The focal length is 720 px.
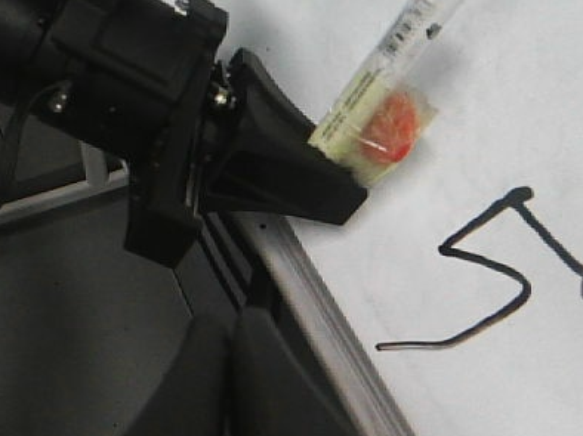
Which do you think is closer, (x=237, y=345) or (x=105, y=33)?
(x=237, y=345)

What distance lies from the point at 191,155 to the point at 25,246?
3.910 feet

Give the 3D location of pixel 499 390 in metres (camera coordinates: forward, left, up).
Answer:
(0.274, -0.074, -0.062)

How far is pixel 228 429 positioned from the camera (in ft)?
0.307

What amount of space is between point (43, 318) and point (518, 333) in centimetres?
113.6

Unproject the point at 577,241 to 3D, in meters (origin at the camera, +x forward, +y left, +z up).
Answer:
(0.265, -0.100, -0.008)

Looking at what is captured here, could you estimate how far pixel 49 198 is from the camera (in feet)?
4.350

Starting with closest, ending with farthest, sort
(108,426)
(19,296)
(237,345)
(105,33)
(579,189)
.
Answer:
(237,345), (105,33), (579,189), (108,426), (19,296)

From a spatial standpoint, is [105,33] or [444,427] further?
[444,427]

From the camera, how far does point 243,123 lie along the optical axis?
267 mm

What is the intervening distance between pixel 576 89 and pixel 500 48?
0.036 m

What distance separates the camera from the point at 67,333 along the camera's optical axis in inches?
49.30

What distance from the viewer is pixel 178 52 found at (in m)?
0.255

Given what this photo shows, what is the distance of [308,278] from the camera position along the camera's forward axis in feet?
1.075

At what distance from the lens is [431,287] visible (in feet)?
0.968

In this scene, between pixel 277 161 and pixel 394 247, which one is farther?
pixel 394 247

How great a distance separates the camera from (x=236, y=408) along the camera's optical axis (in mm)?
92

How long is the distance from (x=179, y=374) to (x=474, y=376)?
209mm

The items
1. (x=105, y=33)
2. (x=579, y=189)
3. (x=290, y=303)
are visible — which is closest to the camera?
(x=105, y=33)

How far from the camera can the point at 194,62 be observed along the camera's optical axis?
257 millimetres

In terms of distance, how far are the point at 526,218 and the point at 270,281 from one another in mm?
122

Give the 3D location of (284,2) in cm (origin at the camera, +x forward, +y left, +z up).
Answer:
(37.0, 0.3, 11.2)

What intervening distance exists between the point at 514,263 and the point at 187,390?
21.2 centimetres
